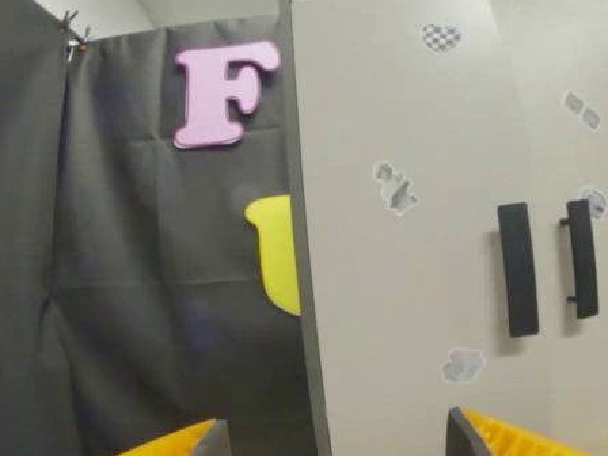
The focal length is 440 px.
Camera-to-surface at (84, 246) range (inches)? -> 40.3 inches
how far away is the black vertical bar handle at (516, 269) from the camera in this shot
Answer in inches. -> 17.7 inches
what depth is the surface at (11, 179) at
Answer in inches. -> 34.9 inches
